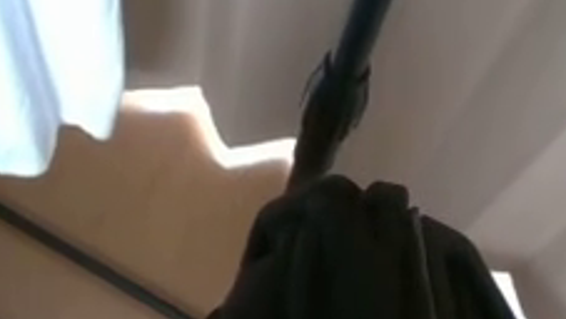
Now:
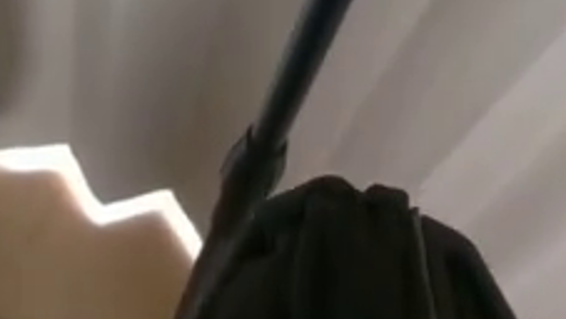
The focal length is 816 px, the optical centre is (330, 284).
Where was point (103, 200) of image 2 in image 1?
[229, 144]
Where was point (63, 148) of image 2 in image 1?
[195, 90]
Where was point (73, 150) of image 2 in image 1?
[204, 93]
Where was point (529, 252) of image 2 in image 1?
out of view
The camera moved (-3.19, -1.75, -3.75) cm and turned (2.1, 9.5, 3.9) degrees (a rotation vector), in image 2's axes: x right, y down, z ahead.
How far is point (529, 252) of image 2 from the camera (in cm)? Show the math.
In image 1: out of view, so can't triangulate
Depth ≈ 108.5 cm
